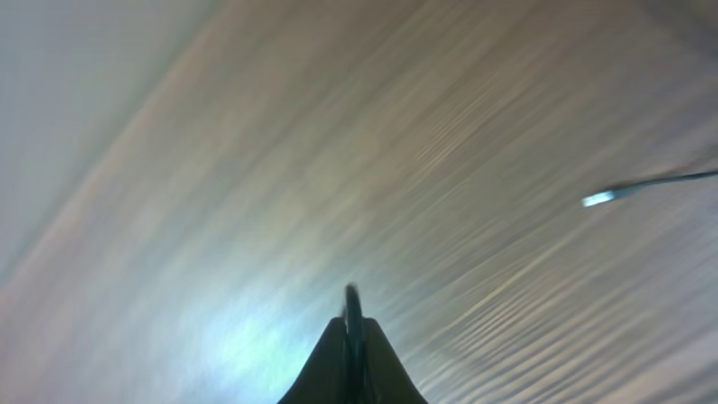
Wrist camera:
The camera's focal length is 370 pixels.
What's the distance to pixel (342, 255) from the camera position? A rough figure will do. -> 0.38 m
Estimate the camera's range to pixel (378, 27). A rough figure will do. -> 0.40 m
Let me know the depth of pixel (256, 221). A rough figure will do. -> 0.43 m
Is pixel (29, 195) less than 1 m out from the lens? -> Yes
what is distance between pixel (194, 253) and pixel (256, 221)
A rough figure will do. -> 0.10 m
